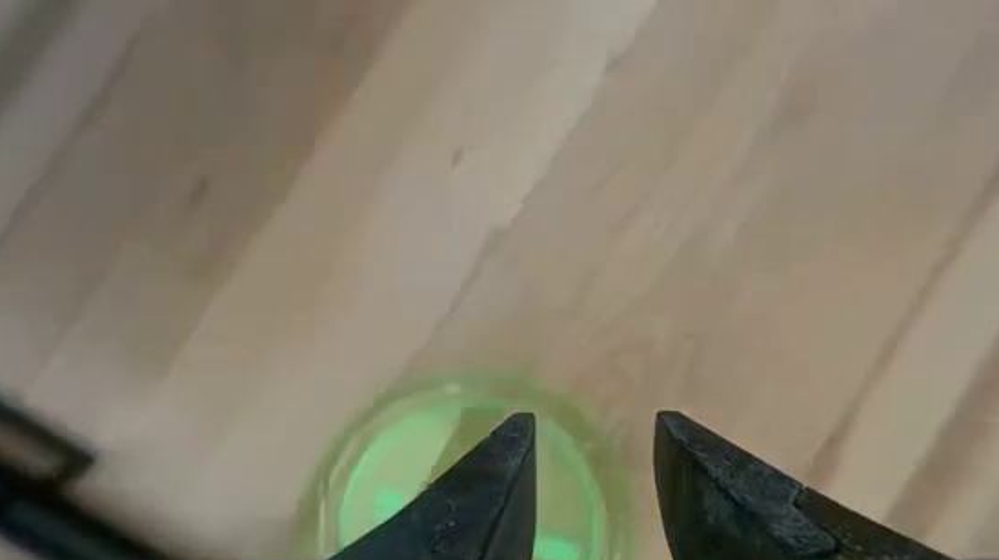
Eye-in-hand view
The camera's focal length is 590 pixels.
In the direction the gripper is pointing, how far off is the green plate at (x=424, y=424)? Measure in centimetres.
14.8cm

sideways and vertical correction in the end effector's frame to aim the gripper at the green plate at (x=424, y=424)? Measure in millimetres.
left by 70mm, down by 79mm

